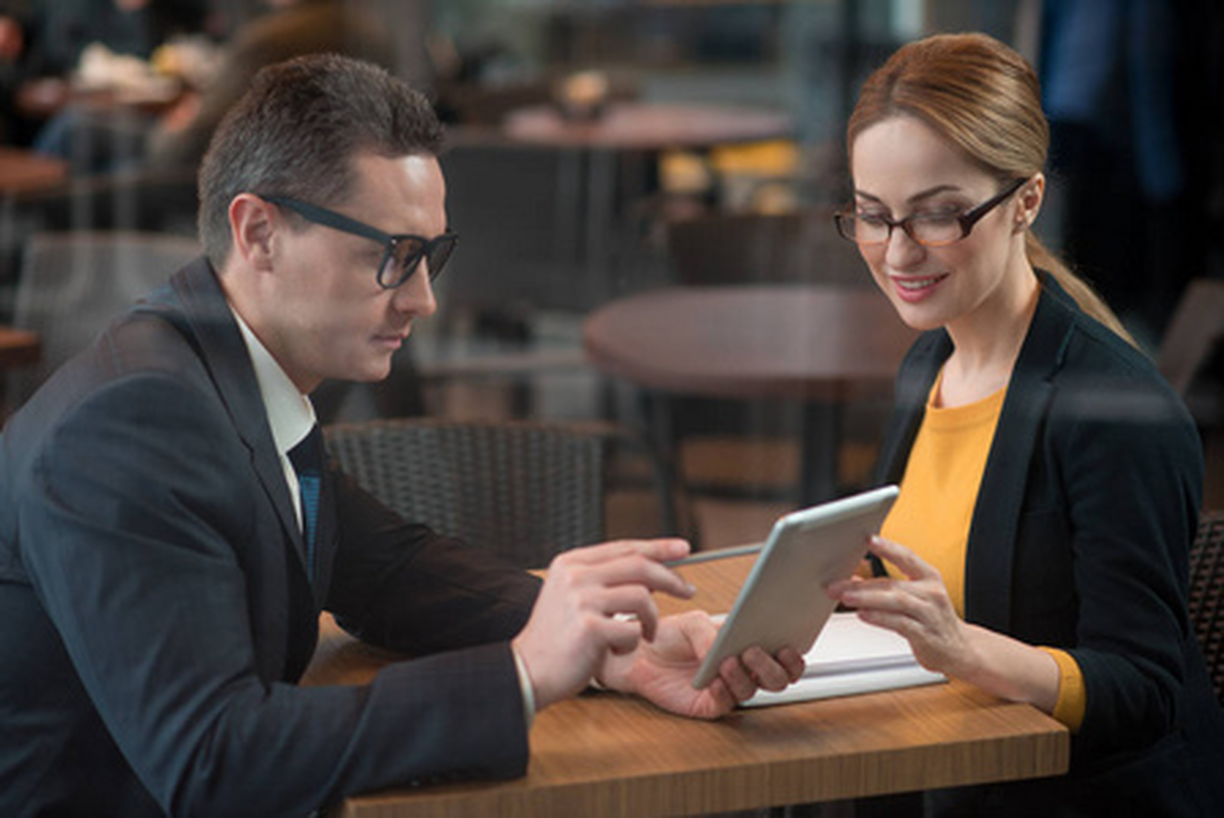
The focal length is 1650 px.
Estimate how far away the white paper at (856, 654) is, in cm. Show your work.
Opposite edges: (742, 704), (944, 677)
Physical span ≈ 20.1 cm
Span in the image = √((944 - 742)² + (704 - 677)²) = 204 px
Distance from the camera = focal length × physical span / span in the image = 1650 × 20.1 / 204 = 162.6 cm
